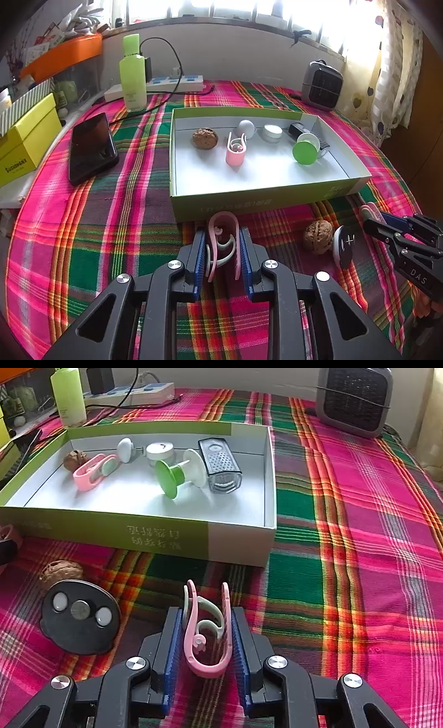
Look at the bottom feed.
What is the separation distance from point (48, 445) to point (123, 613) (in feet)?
0.727

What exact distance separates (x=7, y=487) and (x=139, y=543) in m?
0.158

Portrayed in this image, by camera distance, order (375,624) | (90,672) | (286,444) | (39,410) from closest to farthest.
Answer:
(90,672) → (375,624) → (286,444) → (39,410)

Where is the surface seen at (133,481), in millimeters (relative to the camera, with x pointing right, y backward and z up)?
(-82, -218, 64)

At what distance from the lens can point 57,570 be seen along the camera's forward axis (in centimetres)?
12.2

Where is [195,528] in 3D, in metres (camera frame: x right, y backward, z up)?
(-0.014, -0.139, 0.011)

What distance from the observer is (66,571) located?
12.4 centimetres

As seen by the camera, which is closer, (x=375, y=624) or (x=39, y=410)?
(x=375, y=624)

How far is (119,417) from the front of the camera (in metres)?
0.343

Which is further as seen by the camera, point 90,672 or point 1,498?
point 1,498

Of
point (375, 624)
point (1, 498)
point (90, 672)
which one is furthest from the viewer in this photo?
point (1, 498)

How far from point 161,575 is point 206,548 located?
0.109ft

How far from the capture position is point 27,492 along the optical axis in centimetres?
19.8

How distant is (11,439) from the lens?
1.195 feet

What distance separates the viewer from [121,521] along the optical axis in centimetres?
14.2

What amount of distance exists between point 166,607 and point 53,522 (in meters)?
0.105

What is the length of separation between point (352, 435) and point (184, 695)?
1.331 ft

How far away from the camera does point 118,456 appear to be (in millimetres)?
245

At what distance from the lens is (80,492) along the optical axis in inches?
8.20

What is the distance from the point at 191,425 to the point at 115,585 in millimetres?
176

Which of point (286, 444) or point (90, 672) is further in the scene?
point (286, 444)

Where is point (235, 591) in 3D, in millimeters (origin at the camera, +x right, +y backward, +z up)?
(9, -147, -26)

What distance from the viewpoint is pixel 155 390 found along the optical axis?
36.8cm
